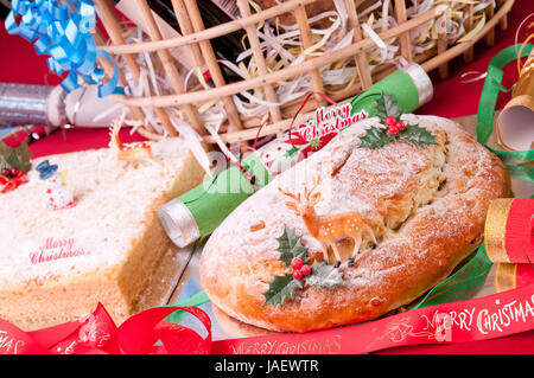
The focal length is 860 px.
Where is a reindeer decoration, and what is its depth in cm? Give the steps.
Position in the image: (329, 223)
Opposite edges: (279, 187), (360, 245)
Apparent size = √((360 − 279)² + (245 − 187)²) = 100 px
Physical size ≈ 5.7 cm
Depth = focal length × physical size ÷ apparent size = 860 × 5.7 ÷ 100 = 49.0 cm
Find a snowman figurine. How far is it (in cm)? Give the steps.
Position in the image: (56, 186)
Opposite edges: (42, 161), (68, 207)
Apparent size = √((68 − 42)² + (207 − 161)²) = 53 px
Physical size ≈ 4.0 cm
Depth = focal length × physical size ÷ apparent size = 860 × 4.0 ÷ 53 = 64.9 cm
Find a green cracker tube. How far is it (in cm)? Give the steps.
Position in the image: (274, 162)
Opposite edges: (165, 229), (424, 72)
Apparent size = √((424 − 165)² + (229 − 72)²) = 303 px
Physical size ≈ 21.7 cm
Depth = focal length × physical size ÷ apparent size = 860 × 21.7 ÷ 303 = 61.6 cm
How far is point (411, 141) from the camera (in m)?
0.546
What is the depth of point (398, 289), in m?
0.489
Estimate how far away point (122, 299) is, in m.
0.569
